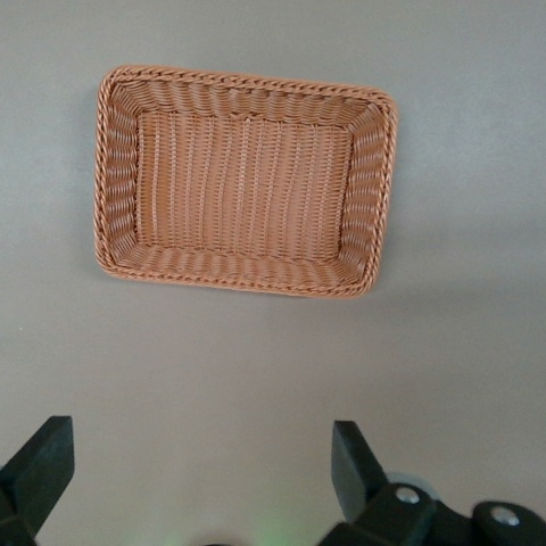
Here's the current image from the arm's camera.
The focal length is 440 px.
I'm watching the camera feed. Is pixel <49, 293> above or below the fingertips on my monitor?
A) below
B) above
B
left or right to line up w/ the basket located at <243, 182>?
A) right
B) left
A
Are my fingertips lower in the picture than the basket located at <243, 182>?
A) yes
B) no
A
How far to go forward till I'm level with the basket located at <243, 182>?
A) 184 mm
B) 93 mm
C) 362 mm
C
